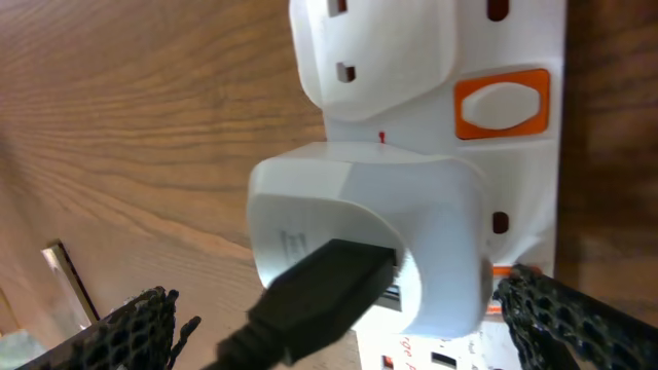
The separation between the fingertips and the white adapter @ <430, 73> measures 7.0 centimeters.
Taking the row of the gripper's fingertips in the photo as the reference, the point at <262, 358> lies below it.
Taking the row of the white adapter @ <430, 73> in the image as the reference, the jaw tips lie below it.
